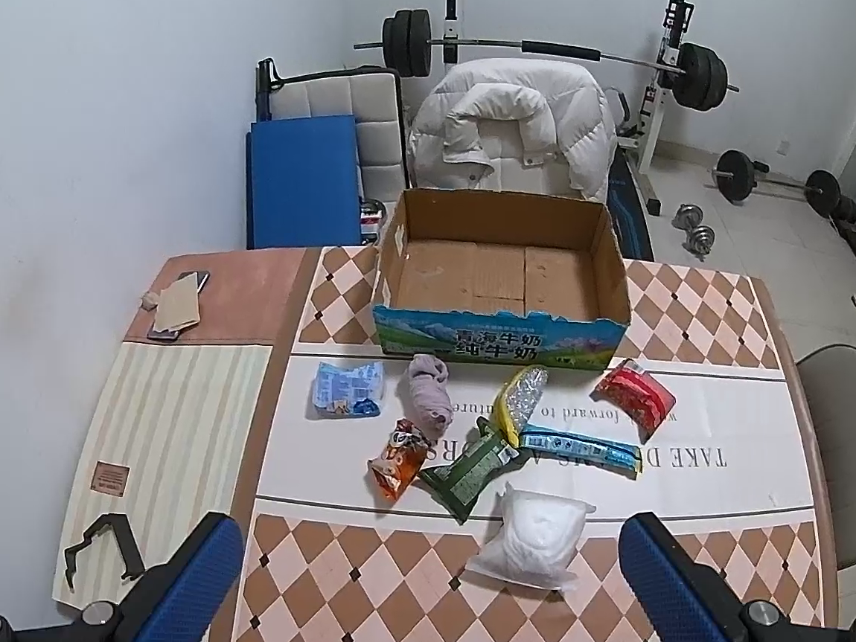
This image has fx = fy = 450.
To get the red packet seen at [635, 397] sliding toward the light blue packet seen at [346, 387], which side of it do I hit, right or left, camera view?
Right

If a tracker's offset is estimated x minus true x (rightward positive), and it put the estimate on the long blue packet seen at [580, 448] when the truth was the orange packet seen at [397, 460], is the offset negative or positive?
Positive

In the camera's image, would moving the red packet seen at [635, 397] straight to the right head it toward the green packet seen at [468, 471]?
No

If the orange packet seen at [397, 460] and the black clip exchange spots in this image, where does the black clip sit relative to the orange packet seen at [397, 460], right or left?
Right

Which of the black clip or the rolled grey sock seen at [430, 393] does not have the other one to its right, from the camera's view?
The rolled grey sock

